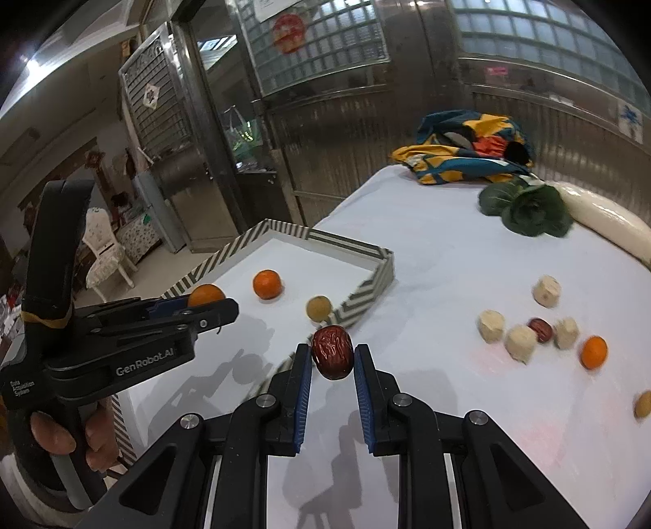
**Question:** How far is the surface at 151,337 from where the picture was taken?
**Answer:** Depth: 10.0 cm.

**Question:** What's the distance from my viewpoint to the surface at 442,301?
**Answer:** The depth is 23.5 cm.

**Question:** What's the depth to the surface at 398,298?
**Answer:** 25.2 cm.

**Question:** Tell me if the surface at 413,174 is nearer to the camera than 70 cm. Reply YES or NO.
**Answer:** YES.

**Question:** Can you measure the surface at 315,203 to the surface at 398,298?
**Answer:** Close to 98.3 cm.

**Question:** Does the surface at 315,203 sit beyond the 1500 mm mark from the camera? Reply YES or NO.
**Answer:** NO.

